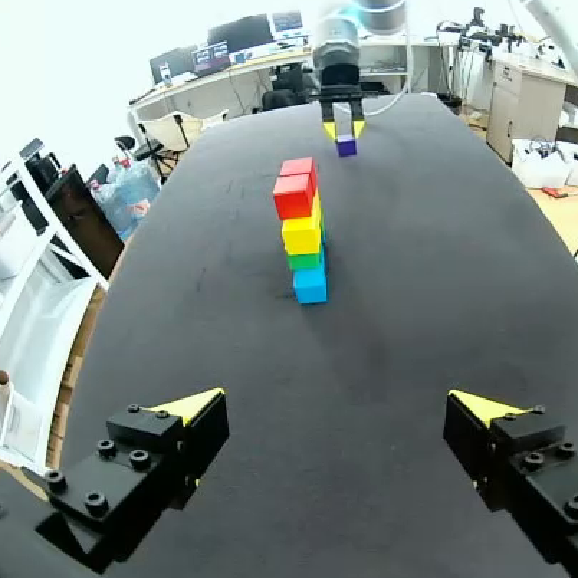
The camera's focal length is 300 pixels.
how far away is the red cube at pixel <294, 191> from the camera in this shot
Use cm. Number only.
25.1
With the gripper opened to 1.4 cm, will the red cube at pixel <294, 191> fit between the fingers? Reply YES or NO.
NO
